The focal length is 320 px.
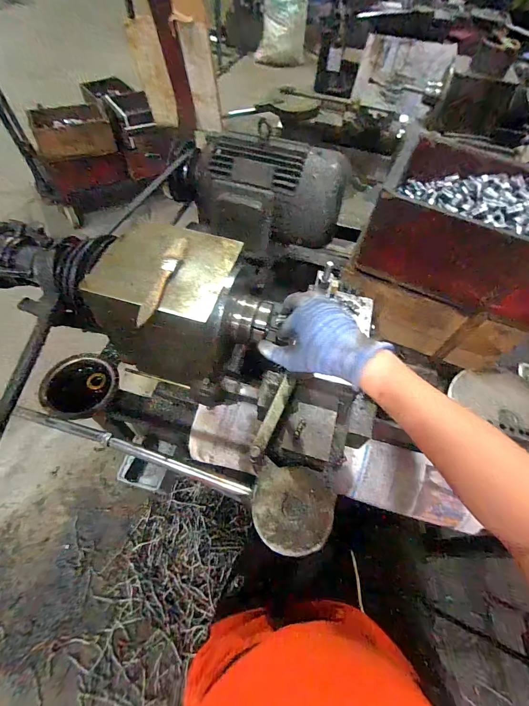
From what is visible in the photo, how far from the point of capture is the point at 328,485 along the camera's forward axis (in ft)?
1.419

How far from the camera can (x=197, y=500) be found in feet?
3.649

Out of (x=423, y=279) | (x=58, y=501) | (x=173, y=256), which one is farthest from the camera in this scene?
(x=58, y=501)

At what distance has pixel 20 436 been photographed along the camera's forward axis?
1.216 meters

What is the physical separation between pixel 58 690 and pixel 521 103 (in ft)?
6.926

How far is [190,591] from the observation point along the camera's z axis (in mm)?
1007

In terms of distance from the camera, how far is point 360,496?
0.567m

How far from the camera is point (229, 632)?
45.3 centimetres

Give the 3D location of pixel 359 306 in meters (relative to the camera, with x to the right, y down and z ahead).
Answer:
(0.159, -0.077, 0.534)

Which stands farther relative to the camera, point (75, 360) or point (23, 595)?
point (23, 595)

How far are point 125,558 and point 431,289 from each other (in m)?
1.234

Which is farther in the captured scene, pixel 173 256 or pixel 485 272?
pixel 485 272

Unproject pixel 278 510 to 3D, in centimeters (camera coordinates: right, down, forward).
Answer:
(1.7, 19.5, 39.6)

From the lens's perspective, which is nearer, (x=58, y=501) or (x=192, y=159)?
(x=192, y=159)

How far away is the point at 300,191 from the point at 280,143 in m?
0.126

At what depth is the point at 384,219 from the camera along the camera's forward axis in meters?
0.606

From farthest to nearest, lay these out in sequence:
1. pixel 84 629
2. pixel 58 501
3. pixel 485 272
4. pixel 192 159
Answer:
1. pixel 58 501
2. pixel 84 629
3. pixel 192 159
4. pixel 485 272

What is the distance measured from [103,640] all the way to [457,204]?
4.756ft

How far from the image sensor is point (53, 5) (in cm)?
82.6

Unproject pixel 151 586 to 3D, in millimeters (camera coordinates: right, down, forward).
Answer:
(-365, 755, 1032)

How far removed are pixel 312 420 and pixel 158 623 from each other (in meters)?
0.991

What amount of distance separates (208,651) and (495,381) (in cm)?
60.7

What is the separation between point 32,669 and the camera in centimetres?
92.2
